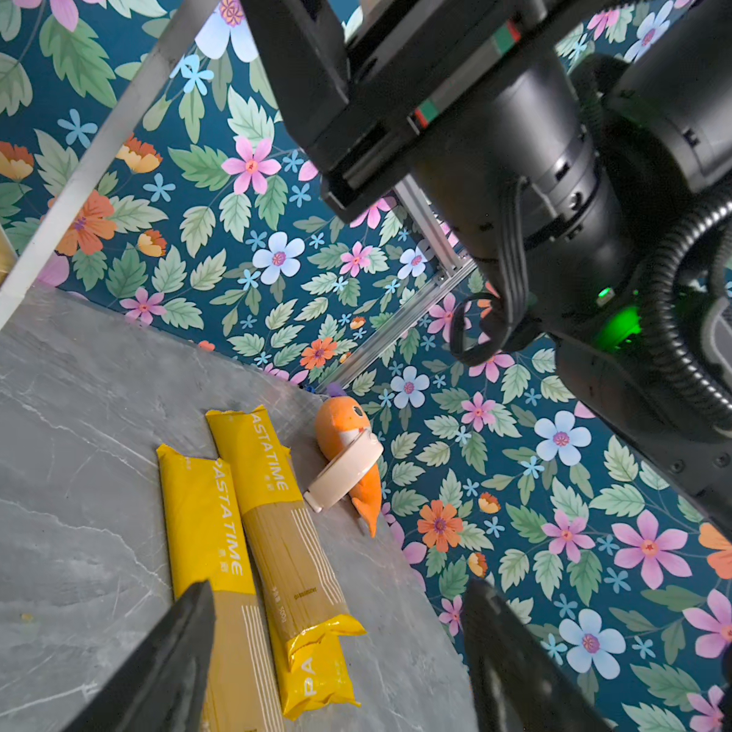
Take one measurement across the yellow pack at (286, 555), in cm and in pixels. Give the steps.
Real span ≈ 27.4 cm
Endpoints: (225, 411), (321, 636)
Span in the image = √((321 - 225)² + (636 - 411)²) = 245 px
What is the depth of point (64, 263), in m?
0.496
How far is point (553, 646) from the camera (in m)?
0.663
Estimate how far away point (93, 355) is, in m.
0.461
